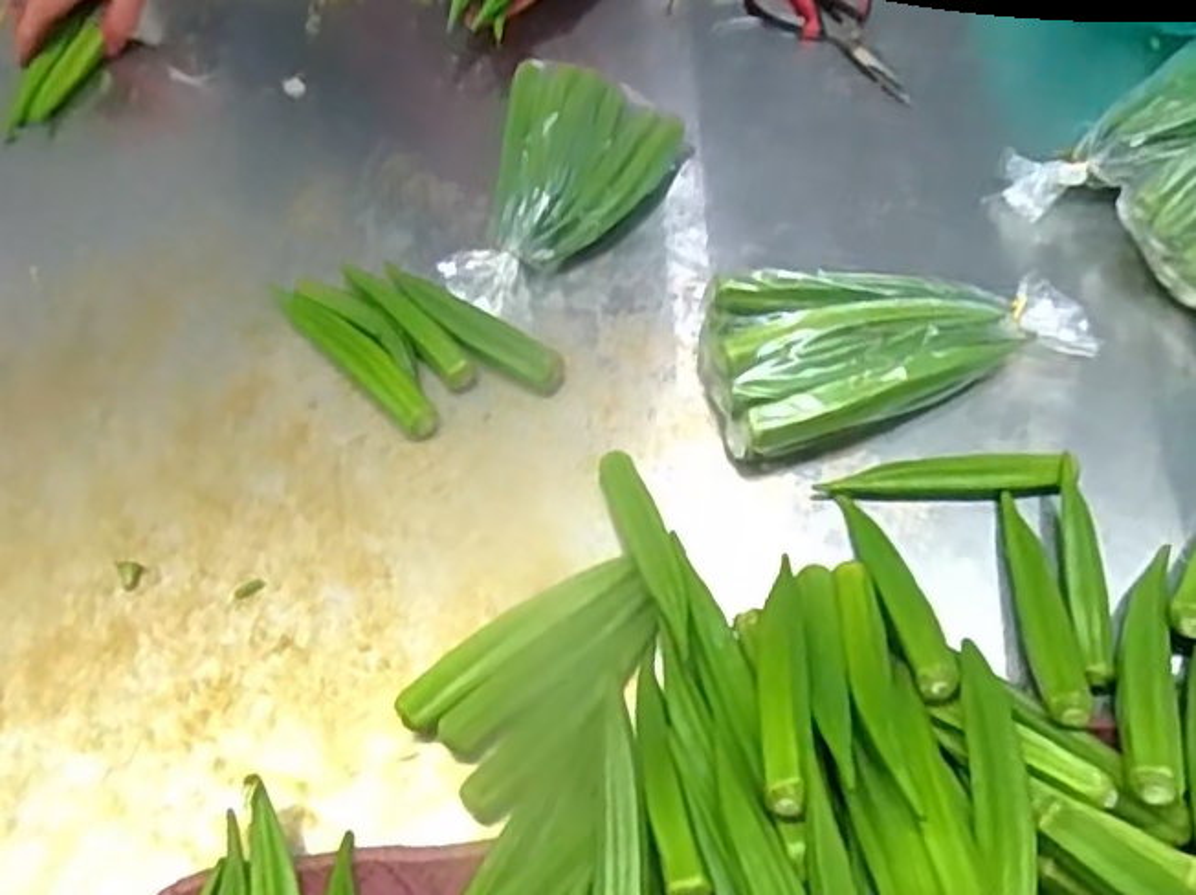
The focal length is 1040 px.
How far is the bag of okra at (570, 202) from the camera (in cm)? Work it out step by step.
Opposite edges: (607, 78), (509, 321)
Real size ≈ 17.4 cm
Size in pixels = sqrt((607 - 509)^2 + (321 - 78)^2) = 262 px
Depth = focal length * real size / size in pixels = 1040 * 17.4 / 262 = 69.1 cm
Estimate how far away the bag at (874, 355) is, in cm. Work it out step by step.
Opposite edges: (719, 423), (1081, 306)
Real size ≈ 21.6 cm
Size in pixels = sqrt((1081 - 719)^2 + (423 - 306)^2) = 380 px
Depth = focal length * real size / size in pixels = 1040 * 21.6 / 380 = 59.1 cm
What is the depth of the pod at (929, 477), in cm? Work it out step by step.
Opposite edges: (815, 486), (1062, 481)
Real size ≈ 13.1 cm
Size in pixels = sqrt((1062 - 815)^2 + (486 - 481)^2) = 247 px
Depth = focal length * real size / size in pixels = 1040 * 13.1 / 247 = 55.2 cm
